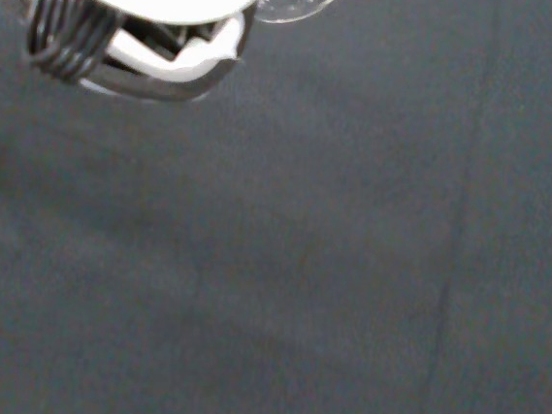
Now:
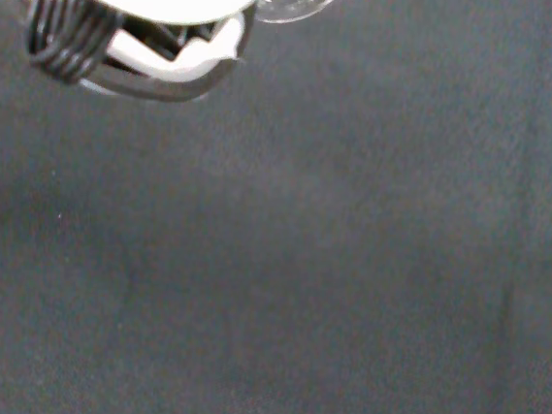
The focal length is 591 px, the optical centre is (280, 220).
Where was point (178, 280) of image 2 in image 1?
[231, 272]
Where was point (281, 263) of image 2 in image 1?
[298, 262]
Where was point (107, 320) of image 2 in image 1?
[187, 297]
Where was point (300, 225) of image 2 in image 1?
[311, 237]
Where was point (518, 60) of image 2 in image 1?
[461, 123]
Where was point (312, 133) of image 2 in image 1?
[319, 173]
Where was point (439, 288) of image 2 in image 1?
[402, 282]
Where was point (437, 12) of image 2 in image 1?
[406, 87]
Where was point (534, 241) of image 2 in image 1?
[466, 252]
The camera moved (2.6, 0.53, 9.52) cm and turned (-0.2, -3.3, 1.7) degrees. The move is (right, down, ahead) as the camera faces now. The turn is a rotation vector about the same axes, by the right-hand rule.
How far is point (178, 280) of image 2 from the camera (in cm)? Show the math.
Match in image 1: (231, 272)
Lens distortion: small
Corrected for the turn = (231, 272) rotated by (0.2, 3.3, -1.7) degrees = (267, 271)
Disparity in x = 267 - 178 = 89 px
Pixels from centre = 267 - 280 = -13 px
Depth = (focal length * move right - pixels from centre * move ahead) / disparity = (591 * 2.6 - (-13) * 9.52) / 89 = (1536.6 - (-123.76)) / 89 = 1660.36 / 89 = 18.7 cm
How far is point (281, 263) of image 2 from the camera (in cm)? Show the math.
Match in image 1: (298, 262)
Lens distortion: small
Corrected for the turn = (298, 262) rotated by (0.2, 3.3, -1.7) degrees = (333, 259)
Disparity in x = 333 - 281 = 52 px
Pixels from centre = 333 - 280 = 53 px
Depth = (focal length * move right - pixels from centre * move ahead) / disparity = (591 * 2.6 - 53 * 9.52) / 52 = (1536.6 - 504.56) / 52 = 1032.04 / 52 = 19.8 cm
